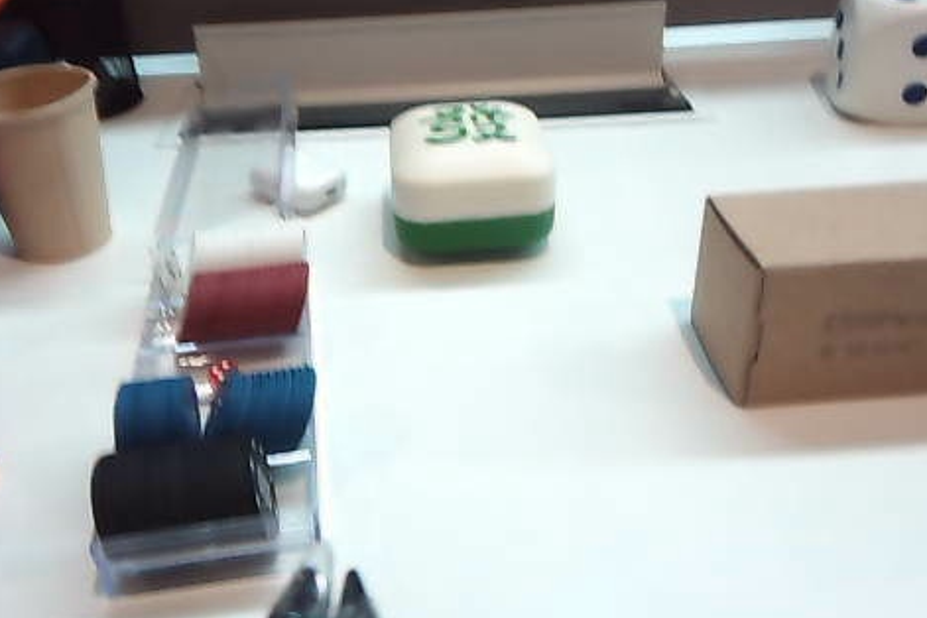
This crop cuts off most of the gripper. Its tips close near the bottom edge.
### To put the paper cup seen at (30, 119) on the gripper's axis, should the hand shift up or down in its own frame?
down

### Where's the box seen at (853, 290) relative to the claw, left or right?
right

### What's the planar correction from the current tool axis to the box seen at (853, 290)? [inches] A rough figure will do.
right: 7 in / down: 4 in

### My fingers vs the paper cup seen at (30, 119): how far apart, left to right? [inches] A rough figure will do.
left: 7 in

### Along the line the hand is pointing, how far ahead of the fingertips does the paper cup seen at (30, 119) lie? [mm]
359 mm

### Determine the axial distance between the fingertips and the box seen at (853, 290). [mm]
228 mm

